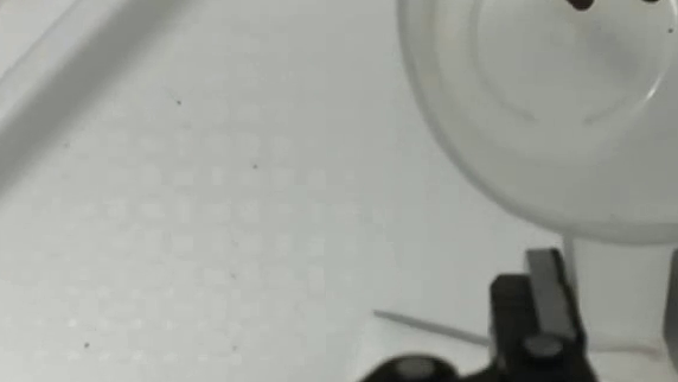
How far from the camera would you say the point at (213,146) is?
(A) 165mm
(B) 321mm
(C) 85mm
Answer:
(B) 321mm
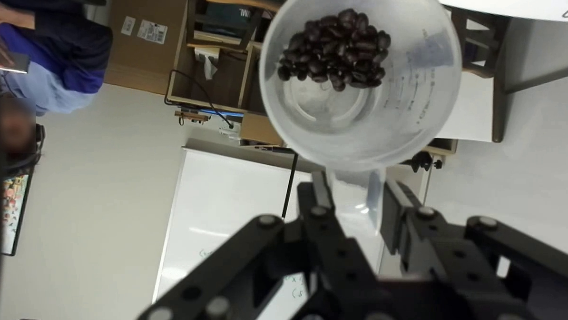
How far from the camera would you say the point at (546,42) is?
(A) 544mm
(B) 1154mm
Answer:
(B) 1154mm
